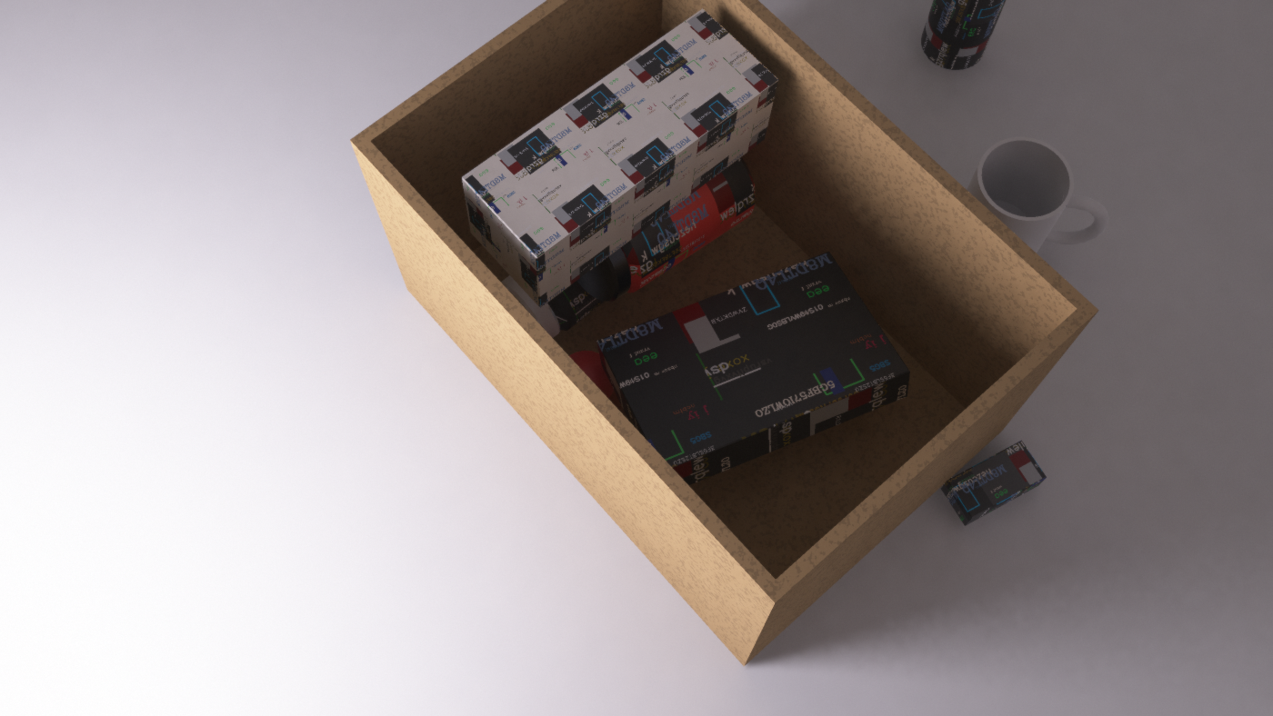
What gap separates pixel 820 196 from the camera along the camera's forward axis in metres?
0.94

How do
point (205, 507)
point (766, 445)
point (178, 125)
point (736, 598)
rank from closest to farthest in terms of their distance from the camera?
point (736, 598) → point (766, 445) → point (205, 507) → point (178, 125)

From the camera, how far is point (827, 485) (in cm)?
95.6

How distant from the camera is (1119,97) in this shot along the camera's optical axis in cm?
108.2

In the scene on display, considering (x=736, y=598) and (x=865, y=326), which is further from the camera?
(x=865, y=326)

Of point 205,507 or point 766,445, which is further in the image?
point 205,507

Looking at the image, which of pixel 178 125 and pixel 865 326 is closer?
pixel 865 326

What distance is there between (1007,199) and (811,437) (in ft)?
0.83

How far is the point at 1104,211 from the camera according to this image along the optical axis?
96.0cm

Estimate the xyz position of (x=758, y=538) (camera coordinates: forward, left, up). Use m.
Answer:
(0.942, -0.087, -0.129)

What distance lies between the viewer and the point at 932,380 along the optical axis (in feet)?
3.24

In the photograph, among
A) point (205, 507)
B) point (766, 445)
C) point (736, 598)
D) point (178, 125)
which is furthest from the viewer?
point (178, 125)

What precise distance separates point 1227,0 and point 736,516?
2.035 ft

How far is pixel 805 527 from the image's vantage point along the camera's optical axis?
0.94m

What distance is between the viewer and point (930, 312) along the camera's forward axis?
92.2cm

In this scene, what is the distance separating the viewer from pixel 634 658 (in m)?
0.91

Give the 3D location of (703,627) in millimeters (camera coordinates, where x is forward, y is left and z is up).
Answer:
(922, -47, -188)

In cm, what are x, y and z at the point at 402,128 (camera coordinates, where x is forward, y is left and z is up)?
(82.8, 14.7, 14.4)

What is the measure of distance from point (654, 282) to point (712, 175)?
0.470 ft

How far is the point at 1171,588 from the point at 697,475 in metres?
0.35

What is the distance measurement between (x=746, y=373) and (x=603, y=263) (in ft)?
0.40

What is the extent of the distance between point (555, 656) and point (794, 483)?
21.0cm

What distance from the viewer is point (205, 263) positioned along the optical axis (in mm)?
1026
